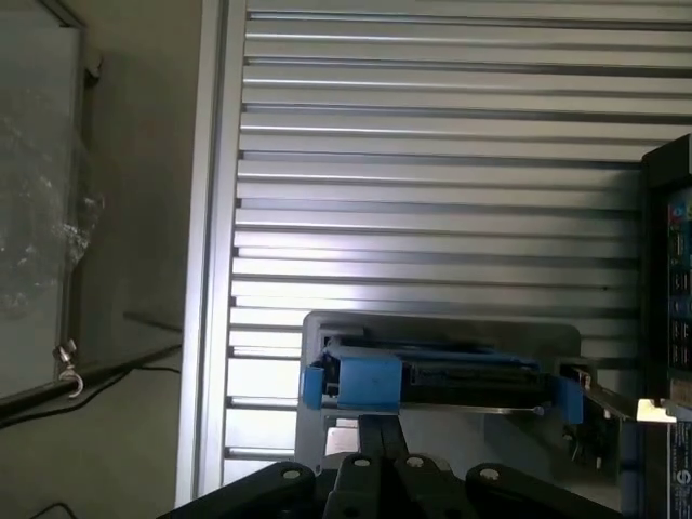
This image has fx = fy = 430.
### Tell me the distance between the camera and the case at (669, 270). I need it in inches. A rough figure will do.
Depth: 12 in.

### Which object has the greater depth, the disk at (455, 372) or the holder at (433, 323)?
The holder lies farther out.

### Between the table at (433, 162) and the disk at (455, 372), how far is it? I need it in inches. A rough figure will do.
8 in or so.

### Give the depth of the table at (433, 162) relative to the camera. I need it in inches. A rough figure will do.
About 13 in from the camera.

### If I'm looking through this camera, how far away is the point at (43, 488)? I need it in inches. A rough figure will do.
I'd say 45 in.

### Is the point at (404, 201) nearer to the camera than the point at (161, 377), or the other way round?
It's the point at (404, 201).

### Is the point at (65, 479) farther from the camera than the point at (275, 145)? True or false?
true

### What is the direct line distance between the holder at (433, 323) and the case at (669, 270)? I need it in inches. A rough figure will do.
They're about 7 in apart.

